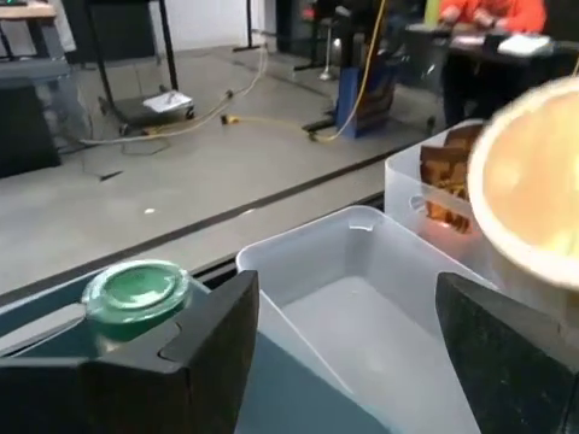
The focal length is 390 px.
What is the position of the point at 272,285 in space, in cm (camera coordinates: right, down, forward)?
(-1.3, 5.2, 30.0)

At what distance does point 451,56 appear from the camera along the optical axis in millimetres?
2469

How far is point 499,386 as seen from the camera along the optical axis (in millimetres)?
74

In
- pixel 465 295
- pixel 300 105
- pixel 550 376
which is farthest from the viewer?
pixel 300 105

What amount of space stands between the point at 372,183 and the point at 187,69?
2.943 metres

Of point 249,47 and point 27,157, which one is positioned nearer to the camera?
point 27,157

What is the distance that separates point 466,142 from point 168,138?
2683mm

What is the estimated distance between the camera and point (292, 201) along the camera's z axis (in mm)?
2058

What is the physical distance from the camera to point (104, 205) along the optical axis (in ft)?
6.687

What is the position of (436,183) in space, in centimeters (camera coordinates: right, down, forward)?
(11.9, -2.7, 31.3)

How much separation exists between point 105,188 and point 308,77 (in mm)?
2645

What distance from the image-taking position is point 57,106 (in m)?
2.612

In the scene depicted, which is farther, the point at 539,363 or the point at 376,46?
the point at 376,46

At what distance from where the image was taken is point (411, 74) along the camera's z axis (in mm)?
3541

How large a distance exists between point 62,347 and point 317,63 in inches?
185.13

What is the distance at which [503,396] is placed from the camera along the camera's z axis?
0.238ft

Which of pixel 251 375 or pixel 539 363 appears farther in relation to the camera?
pixel 251 375

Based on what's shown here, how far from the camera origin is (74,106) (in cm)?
266.5

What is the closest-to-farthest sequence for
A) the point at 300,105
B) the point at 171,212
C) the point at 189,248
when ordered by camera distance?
the point at 189,248 → the point at 171,212 → the point at 300,105

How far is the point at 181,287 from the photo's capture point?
0.591ft

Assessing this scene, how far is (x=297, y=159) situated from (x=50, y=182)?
143.1cm

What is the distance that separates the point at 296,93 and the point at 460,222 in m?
3.549

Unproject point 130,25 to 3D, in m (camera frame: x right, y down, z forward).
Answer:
(-1.416, -1.710, 3.538)
